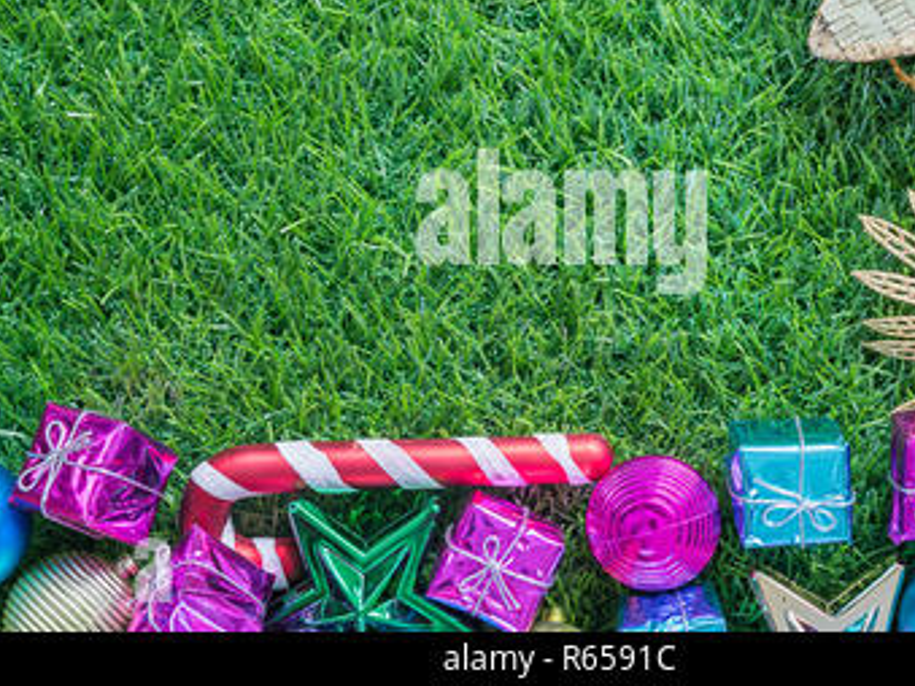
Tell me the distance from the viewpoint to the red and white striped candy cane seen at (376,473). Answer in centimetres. It's roughly 49.4 centimetres from the lens.
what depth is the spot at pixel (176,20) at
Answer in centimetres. I'd estimate 52.2 centimetres.
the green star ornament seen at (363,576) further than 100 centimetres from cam no
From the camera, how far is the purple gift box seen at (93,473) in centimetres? That's 48.0 centimetres.
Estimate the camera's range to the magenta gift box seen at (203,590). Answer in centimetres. Estimated at 47.5 centimetres.
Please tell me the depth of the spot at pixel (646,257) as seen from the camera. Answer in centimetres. 51.6 centimetres or so.
